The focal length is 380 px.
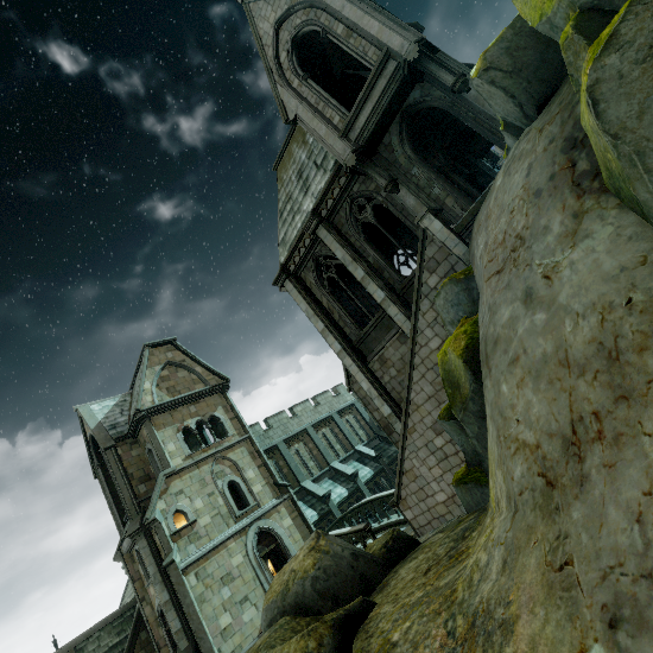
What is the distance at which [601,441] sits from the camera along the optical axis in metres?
3.66

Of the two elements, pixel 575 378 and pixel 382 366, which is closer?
pixel 575 378

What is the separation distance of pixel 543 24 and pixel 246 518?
2390 centimetres

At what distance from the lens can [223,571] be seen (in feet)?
64.6

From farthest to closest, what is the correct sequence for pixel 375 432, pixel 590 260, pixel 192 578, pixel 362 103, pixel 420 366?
pixel 375 432
pixel 192 578
pixel 362 103
pixel 420 366
pixel 590 260

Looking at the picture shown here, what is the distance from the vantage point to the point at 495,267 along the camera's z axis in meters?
6.88

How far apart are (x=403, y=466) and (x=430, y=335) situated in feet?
16.1

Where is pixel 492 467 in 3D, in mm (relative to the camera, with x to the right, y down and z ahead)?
(2406, 2040, 5798)

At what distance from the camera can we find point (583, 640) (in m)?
2.91

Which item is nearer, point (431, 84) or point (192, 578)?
point (431, 84)

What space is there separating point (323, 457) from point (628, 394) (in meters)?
28.8

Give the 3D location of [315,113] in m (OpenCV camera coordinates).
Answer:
(-0.48, -8.61, 14.93)

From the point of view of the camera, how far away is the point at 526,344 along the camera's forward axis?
17.0 ft

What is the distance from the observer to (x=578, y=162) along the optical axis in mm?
5232

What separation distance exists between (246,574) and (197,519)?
376cm

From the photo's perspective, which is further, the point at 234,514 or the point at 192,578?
the point at 234,514

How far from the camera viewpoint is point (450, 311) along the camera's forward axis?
983cm

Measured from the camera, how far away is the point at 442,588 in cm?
561

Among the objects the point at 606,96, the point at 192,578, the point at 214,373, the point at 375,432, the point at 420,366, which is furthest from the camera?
the point at 375,432

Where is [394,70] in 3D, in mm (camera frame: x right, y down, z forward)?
(2279, -8653, 12587)

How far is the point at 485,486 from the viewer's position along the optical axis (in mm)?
7769

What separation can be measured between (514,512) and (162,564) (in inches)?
860

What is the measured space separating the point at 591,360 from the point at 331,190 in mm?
13758
